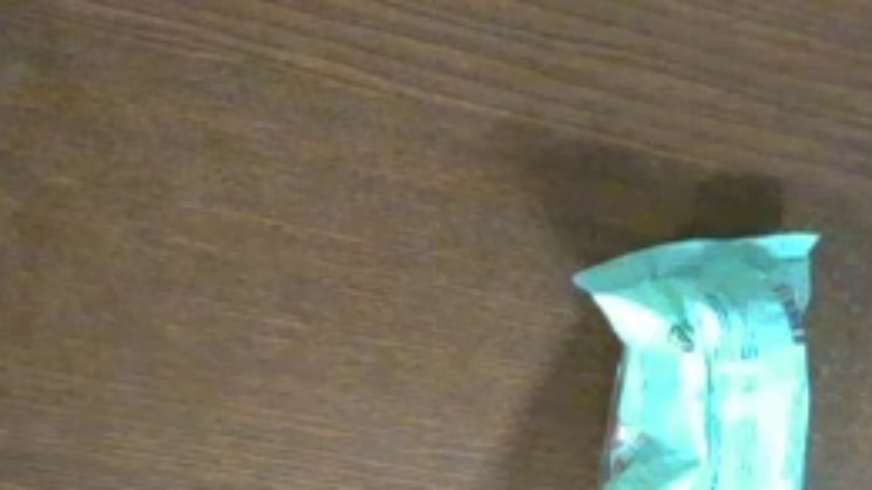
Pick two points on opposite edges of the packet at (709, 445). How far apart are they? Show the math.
Real size ≈ 5.5 cm
Endpoints: (610, 446), (804, 445)
Size in the image = sqrt((804 - 610)^2 + (446 - 445)^2) = 194 px
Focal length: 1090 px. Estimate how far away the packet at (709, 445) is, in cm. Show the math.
Depth = focal length * real size / size in the image = 1090 * 5.5 / 194 = 30.9 cm
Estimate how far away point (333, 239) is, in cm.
33.7
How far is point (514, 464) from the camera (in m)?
0.352
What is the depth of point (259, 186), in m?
0.333
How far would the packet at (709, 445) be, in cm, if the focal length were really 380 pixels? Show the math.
Depth = focal length * real size / size in the image = 380 * 5.5 / 194 = 10.8 cm
